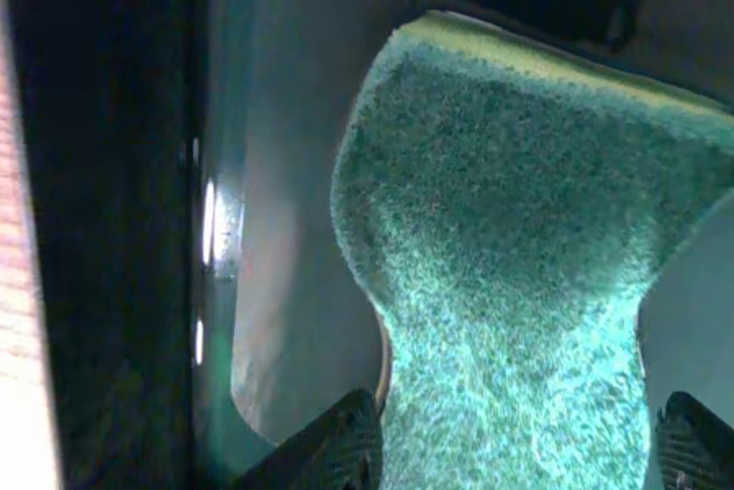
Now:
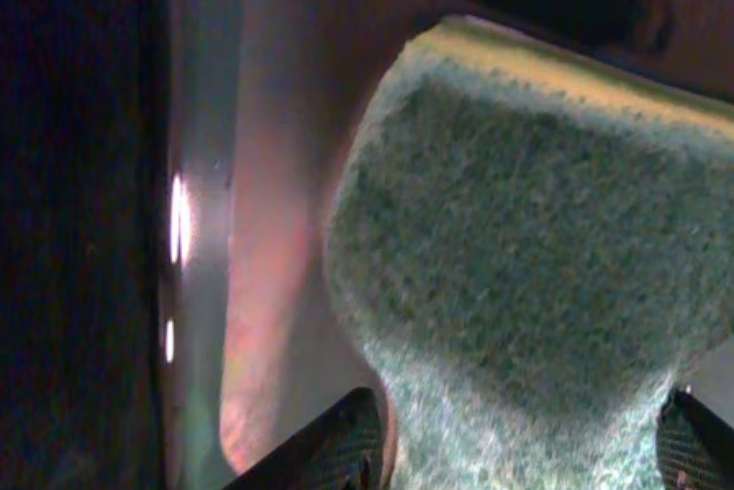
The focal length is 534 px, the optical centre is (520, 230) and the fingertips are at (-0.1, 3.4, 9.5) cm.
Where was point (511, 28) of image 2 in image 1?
[487, 22]
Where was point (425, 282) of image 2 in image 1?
[409, 218]
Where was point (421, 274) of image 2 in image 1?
[407, 211]
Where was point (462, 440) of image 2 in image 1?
[443, 357]
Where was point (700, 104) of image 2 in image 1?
[634, 80]
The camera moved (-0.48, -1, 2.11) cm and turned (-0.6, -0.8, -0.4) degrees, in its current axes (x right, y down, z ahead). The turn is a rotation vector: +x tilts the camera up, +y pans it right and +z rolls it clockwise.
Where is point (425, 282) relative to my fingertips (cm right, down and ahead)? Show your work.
Match in image 1: (409, 218)
Lens distortion: small
Corrected for the turn = (409, 218) rotated by (0.6, 0.8, 0.4) degrees = (417, 212)
Disparity in y = 212 - 282 = -70 px
Pixels from centre = 212 - 230 = -18 px
Depth = (focal length * move down - pixels from centre * move ahead) / disparity = (534 * (-1) - (-18) * 2.11) / (-70) = (-534 - (-37.98)) / (-70) = -496.02 / (-70) = 7.1 cm
Right of the camera = (x - centre x) * depth / focal length = (425 - 520) * 7.1 / 534 = -1.3 cm
Down from the camera = (y - centre y) * depth / focal length = (282 - 230) * 7.1 / 534 = 0.7 cm
Offset = (right, down, depth) - fingertips = (-1.3, 0.7, 7.1) - (-0.1, 3.4, 9.5) = (-1.2, -2.7, -2.4) cm
Between the fingers? no
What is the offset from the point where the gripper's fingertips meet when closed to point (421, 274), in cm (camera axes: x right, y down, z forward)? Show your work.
Match in image 1: (407, 211)
Lens distortion: small
Corrected for the turn = (407, 211) rotated by (0.6, 0.8, 0.4) degrees = (415, 205)
Disparity in y = 205 - 274 = -69 px
Pixels from centre = 205 - 230 = -25 px
Depth = (focal length * move down - pixels from centre * move ahead) / disparity = (534 * (-1) - (-25) * 2.11) / (-69) = (-534 - (-52.75)) / (-69) = -481.25 / (-69) = 7.0 cm
Right of the camera = (x - centre x) * depth / focal length = (421 - 520) * 7.0 / 534 = -1.3 cm
Down from the camera = (y - centre y) * depth / focal length = (274 - 230) * 7.0 / 534 = 0.6 cm
Offset = (right, down, depth) - fingertips = (-1.3, 0.6, 7.0) - (-0.1, 3.4, 9.5) = (-1.2, -2.8, -2.5) cm
Between the fingers? no
